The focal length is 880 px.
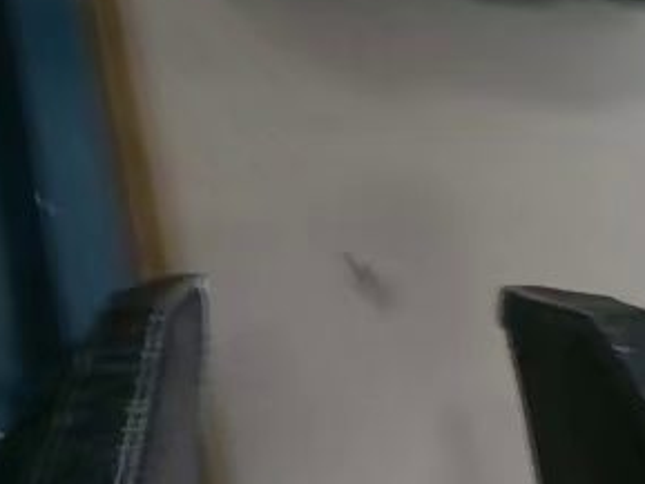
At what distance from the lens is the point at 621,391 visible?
76mm

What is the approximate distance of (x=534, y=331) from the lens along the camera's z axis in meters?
0.098

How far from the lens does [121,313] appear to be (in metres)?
0.087

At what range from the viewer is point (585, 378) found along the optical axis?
8.2 centimetres

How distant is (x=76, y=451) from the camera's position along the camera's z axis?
6.7 cm
